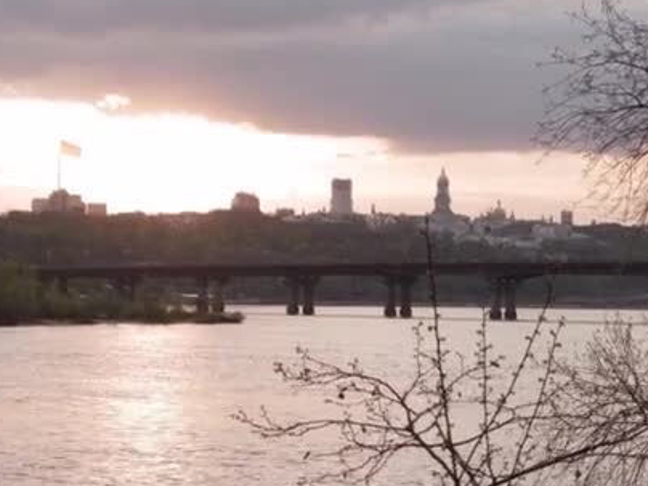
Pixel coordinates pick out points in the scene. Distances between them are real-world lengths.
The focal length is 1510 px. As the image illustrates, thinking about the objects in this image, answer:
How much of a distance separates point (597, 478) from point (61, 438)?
1306 inches

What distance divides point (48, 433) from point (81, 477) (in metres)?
10.2

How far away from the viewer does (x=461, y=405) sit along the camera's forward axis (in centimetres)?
5140

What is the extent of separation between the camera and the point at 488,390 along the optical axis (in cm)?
869

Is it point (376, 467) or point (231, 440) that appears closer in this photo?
point (376, 467)

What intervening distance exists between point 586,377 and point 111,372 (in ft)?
207

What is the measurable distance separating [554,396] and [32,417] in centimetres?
4070

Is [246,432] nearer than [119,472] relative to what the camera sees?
No

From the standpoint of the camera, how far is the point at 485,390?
28.2 ft

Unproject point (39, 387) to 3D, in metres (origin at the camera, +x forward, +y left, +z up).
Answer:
(62.44, 11.64, -5.91)

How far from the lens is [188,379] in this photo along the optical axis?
228 ft

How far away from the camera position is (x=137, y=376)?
236 feet

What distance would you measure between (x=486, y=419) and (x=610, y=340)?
2751 mm

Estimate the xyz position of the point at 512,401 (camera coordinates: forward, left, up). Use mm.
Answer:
(50798, -6352, -5355)

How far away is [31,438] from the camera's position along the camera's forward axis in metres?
42.0

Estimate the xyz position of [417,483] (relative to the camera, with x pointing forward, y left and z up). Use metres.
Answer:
(30.86, -1.92, -4.92)

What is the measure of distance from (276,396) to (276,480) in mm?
23787

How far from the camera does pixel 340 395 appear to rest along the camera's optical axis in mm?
8442

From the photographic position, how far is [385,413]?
959cm

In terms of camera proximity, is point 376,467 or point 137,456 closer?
point 376,467

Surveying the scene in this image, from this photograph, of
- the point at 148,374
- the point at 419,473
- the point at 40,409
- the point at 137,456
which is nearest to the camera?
the point at 419,473

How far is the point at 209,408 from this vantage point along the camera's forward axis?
53393mm

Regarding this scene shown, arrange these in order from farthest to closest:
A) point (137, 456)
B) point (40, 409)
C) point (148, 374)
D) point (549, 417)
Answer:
point (148, 374) > point (40, 409) > point (137, 456) > point (549, 417)
